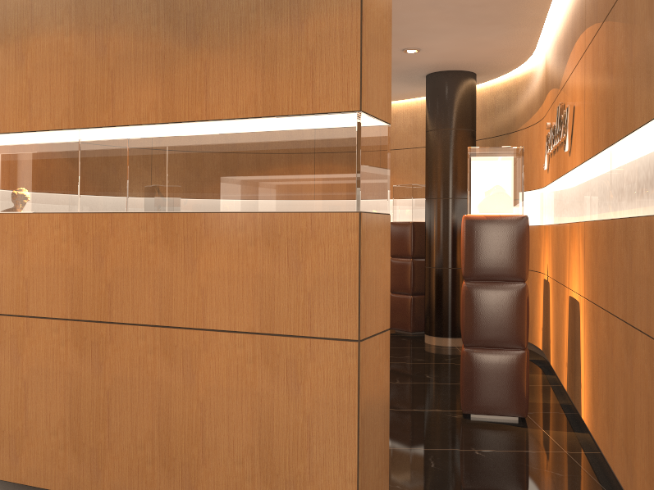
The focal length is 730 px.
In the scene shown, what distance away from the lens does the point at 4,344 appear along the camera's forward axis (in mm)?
3622

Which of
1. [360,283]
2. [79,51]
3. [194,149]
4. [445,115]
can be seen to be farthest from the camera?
[445,115]

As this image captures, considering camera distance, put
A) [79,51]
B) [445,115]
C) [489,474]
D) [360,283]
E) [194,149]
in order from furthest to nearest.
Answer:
1. [445,115]
2. [489,474]
3. [79,51]
4. [194,149]
5. [360,283]

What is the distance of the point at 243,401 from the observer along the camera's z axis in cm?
312

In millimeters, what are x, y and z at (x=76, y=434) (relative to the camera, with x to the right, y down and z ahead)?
(-1192, 904, 3456)

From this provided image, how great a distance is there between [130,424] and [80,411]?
291mm

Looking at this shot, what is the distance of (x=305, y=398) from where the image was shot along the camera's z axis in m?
3.01

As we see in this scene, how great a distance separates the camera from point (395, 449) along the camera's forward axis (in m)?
4.64

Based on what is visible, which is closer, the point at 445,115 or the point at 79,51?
the point at 79,51

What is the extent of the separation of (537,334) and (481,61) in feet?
10.3

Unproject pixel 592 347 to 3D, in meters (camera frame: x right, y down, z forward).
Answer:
(1.66, 0.64, 4.67)

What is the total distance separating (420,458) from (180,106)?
259 centimetres

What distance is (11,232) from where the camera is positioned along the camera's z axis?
142 inches

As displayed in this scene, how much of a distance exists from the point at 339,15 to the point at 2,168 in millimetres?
1914

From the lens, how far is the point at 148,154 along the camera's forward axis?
329 centimetres

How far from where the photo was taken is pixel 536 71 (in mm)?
8215

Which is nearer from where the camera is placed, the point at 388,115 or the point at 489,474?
the point at 388,115

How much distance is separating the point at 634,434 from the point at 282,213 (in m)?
1.94

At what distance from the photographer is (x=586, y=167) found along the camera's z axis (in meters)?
4.93

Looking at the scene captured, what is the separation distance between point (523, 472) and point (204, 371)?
2104 mm

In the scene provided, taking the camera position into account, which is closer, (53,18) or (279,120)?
(279,120)

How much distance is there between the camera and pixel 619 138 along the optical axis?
377 centimetres

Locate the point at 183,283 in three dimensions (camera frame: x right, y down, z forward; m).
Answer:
(-0.64, 0.17, 3.22)
